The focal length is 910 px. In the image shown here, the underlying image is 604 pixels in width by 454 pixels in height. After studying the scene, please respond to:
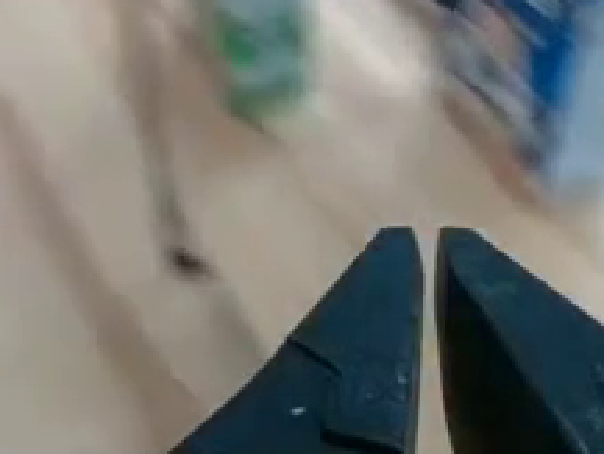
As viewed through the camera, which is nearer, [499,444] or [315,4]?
[499,444]

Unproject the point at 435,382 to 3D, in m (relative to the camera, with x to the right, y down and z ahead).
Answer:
(0.044, 0.050, 0.301)

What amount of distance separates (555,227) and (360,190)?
7.4 centimetres

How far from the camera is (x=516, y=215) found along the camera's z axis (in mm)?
343

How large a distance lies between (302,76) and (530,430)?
377mm

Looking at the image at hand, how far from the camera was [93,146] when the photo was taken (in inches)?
16.68

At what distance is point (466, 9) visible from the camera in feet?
1.086

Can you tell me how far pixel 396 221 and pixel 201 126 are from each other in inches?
5.17

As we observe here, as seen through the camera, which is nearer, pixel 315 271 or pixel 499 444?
pixel 499 444

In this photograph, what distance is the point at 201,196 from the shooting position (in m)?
0.406

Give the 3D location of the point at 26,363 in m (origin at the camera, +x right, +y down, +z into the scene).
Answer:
(-0.102, 0.050, 0.354)

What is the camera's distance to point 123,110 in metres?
0.438

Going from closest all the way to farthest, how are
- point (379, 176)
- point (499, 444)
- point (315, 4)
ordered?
point (499, 444), point (379, 176), point (315, 4)

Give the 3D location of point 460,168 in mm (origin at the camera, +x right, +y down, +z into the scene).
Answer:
(63, -24, 357)

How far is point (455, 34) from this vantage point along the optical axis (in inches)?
13.59

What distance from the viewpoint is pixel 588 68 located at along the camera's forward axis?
286 millimetres

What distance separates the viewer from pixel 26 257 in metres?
0.384

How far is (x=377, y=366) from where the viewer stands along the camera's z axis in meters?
0.073

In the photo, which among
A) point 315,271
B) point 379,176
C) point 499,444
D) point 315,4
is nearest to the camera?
point 499,444

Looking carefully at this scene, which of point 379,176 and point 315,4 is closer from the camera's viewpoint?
point 379,176

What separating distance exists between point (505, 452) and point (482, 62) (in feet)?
0.894

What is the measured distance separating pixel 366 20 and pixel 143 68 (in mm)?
121

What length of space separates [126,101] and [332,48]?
109mm
